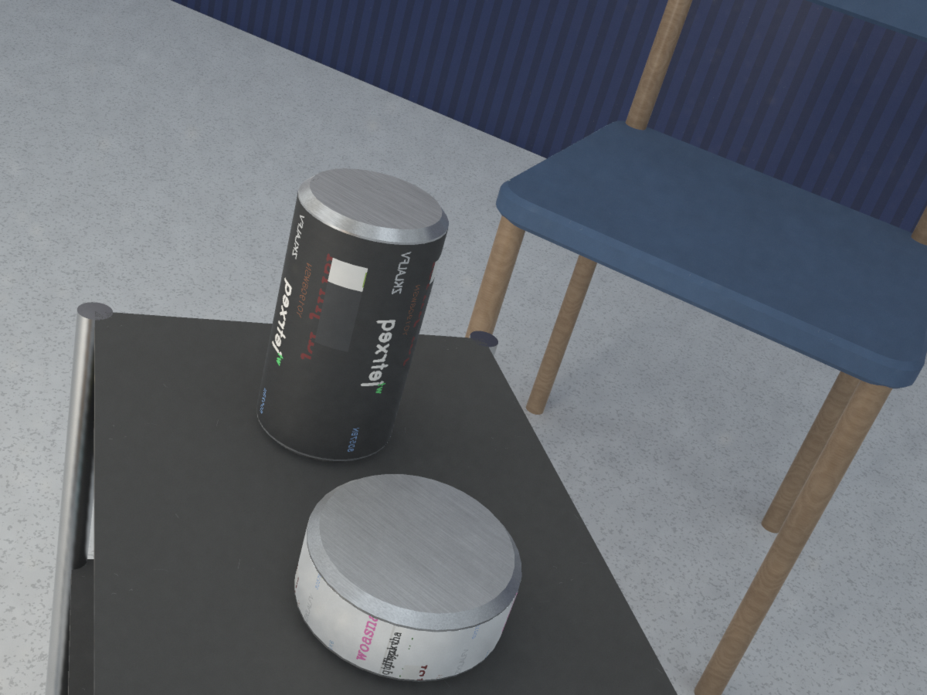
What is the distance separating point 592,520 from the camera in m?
1.387

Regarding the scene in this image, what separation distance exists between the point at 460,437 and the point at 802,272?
64.4 centimetres

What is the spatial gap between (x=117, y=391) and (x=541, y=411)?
1.125 meters

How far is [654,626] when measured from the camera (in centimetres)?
124.1

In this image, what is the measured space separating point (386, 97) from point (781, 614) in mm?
1780

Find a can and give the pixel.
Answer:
(406,577)

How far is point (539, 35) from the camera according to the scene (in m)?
2.490

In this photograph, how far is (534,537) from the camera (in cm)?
47.5

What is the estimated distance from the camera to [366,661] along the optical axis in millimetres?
376

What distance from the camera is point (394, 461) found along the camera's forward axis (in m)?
0.496

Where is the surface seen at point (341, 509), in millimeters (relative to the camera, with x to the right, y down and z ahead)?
(-47, 63, 403)

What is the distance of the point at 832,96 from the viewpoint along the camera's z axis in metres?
2.255

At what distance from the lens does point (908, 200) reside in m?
2.262

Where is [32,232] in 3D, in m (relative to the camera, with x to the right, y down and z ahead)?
(-0.680, -0.181, 1.646)

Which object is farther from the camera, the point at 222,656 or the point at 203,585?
the point at 203,585

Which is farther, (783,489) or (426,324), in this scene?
(426,324)

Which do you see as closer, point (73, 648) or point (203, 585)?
point (203, 585)

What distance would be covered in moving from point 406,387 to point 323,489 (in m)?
0.103
